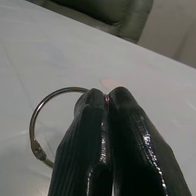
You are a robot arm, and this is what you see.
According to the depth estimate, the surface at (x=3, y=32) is 15.6 inches from the camera.
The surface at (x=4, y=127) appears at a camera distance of 7.9 inches.
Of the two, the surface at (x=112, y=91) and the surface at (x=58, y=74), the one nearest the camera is the surface at (x=112, y=91).
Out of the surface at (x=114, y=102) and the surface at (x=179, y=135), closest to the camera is the surface at (x=114, y=102).
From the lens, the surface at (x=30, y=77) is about 11.6 inches away.
